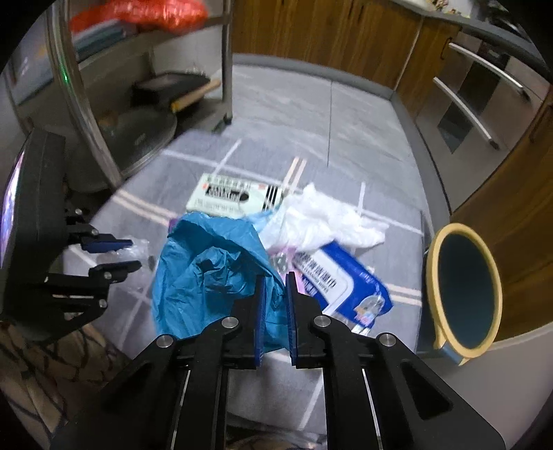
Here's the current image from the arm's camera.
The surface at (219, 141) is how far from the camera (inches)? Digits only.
14.8

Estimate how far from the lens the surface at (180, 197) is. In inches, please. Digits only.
12.0

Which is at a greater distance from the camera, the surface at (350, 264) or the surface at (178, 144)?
surface at (178, 144)

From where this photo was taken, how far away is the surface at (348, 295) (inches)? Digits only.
7.7

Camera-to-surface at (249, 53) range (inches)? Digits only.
42.7

